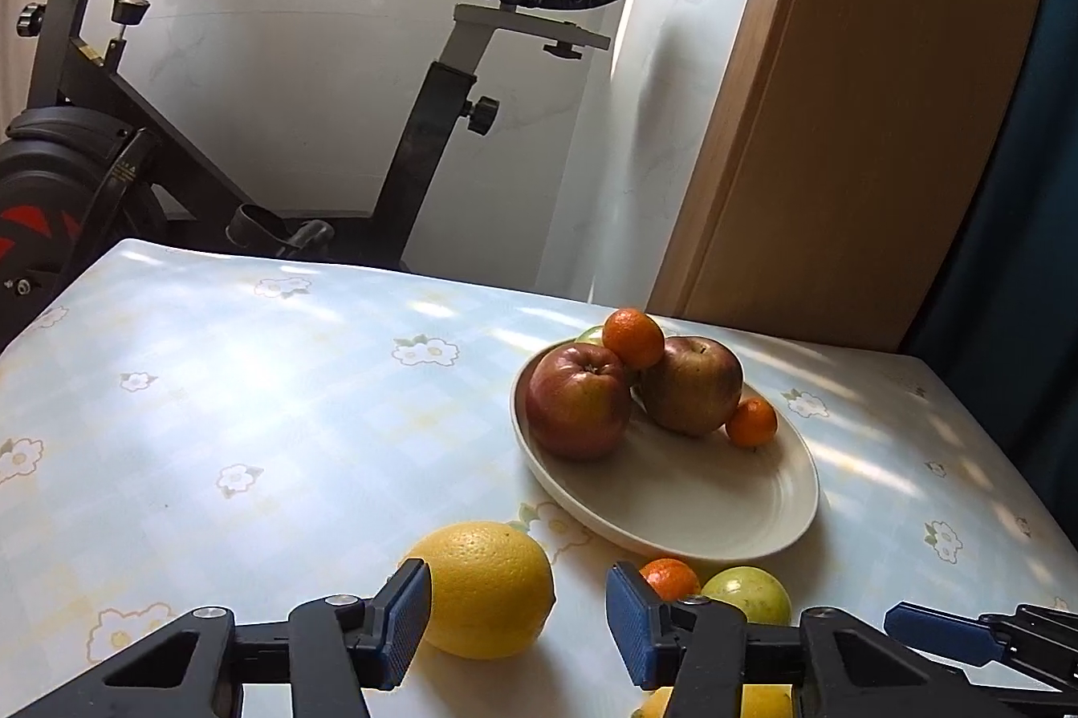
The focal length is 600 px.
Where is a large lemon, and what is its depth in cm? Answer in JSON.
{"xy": [493, 578], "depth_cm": 21.2}
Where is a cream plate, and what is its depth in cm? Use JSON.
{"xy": [707, 498], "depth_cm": 34.0}
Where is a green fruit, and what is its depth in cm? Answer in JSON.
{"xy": [756, 592], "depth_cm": 24.6}
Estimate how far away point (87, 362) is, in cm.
32.3
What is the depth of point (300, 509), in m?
0.280
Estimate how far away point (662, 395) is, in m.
0.356
